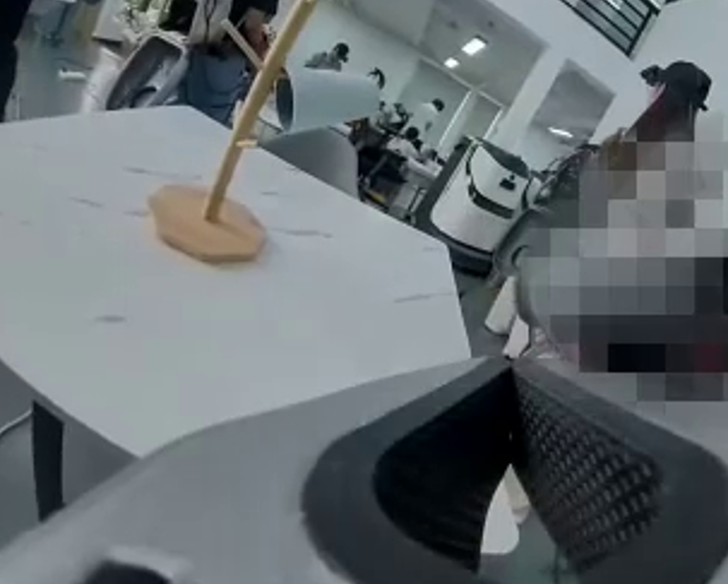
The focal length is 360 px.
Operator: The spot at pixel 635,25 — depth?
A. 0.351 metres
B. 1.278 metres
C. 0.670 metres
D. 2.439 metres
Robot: D
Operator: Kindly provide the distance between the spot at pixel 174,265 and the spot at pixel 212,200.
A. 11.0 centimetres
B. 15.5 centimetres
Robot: A
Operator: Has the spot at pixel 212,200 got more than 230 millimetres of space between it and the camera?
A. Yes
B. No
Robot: A
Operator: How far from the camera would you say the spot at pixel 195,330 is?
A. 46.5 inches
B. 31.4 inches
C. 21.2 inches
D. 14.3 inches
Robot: D
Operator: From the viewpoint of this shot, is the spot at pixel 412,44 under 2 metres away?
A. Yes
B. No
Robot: B
